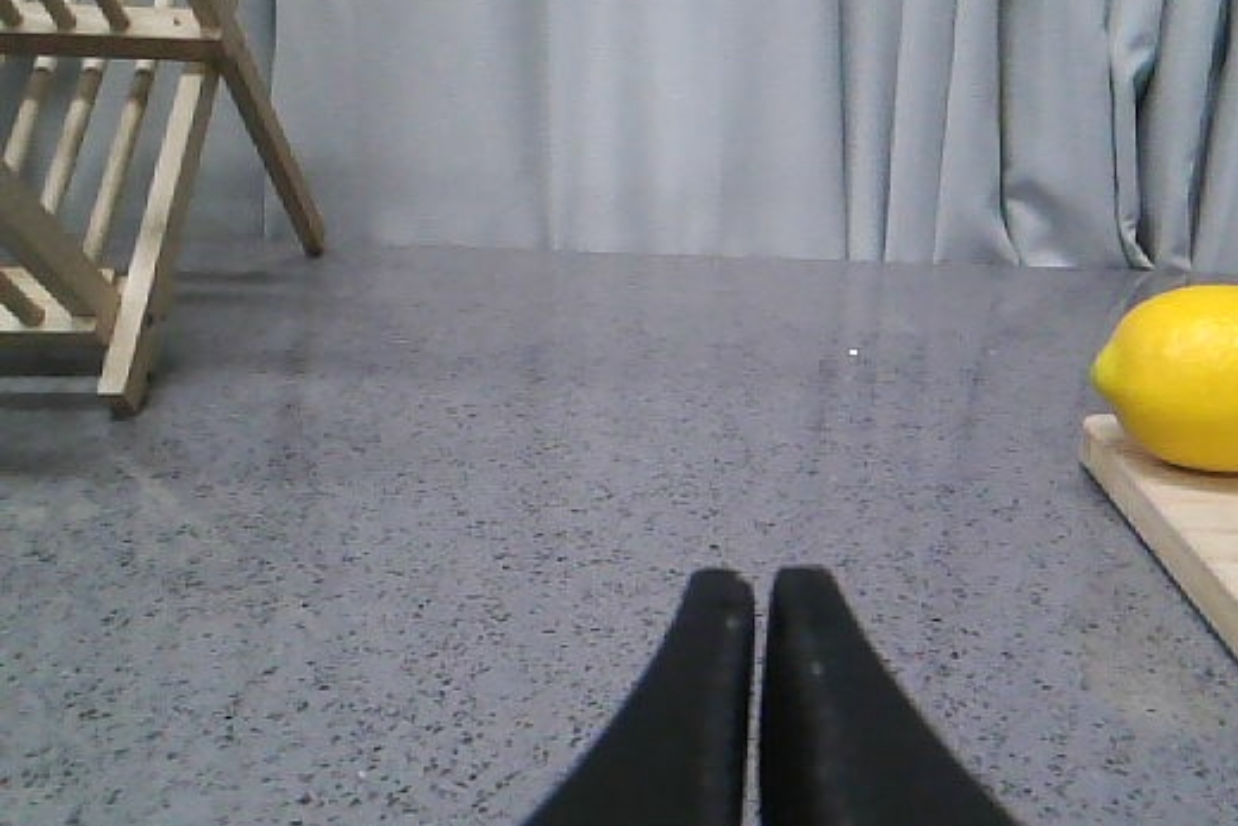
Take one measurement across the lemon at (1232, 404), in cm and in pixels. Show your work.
True size ≈ 6.4 cm
Edge pixels: (1232, 284), (1232, 472)
Apparent size = 472 - 284 = 188 px
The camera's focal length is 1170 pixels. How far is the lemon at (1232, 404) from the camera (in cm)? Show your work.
Depth = focal length * true size / apparent size = 1170 * 6.4 / 188 = 39.8 cm
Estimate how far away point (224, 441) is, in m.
0.441
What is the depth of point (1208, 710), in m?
0.301
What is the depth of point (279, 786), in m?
0.257
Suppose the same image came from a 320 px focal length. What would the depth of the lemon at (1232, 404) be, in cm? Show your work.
Depth = focal length * true size / apparent size = 320 * 6.4 / 188 = 10.9 cm
